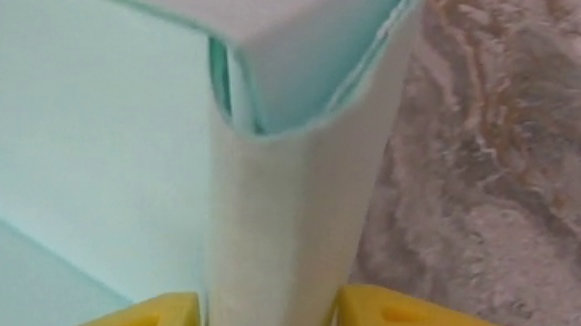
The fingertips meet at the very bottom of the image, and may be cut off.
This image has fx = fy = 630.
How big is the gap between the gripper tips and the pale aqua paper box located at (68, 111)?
About 7.9cm
